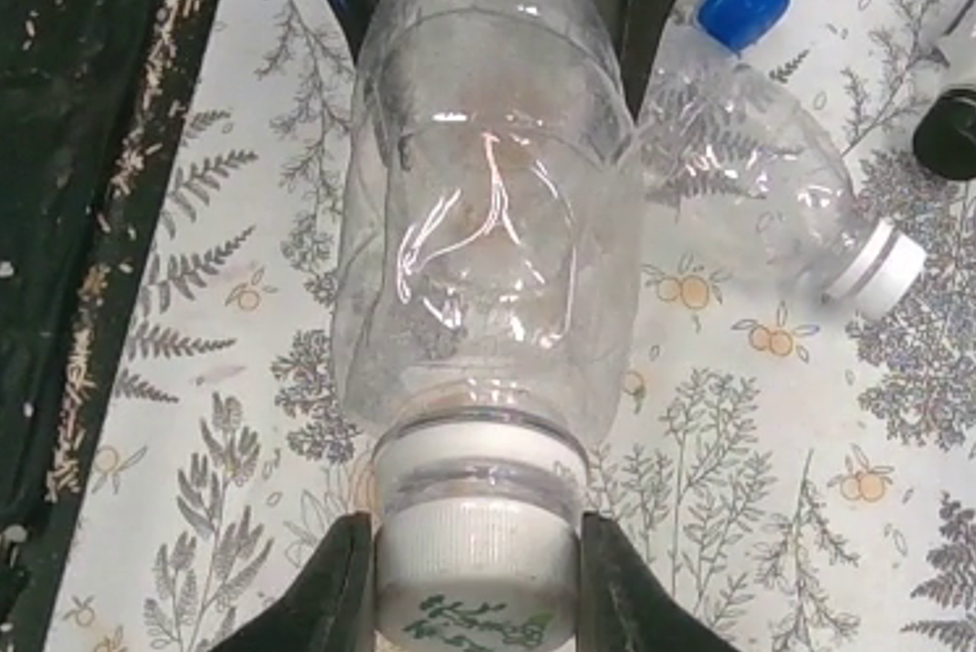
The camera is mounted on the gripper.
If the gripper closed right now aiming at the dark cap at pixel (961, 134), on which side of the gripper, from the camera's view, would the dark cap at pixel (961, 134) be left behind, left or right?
right
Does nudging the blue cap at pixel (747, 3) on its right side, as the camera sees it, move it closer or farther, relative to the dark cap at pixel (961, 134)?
farther
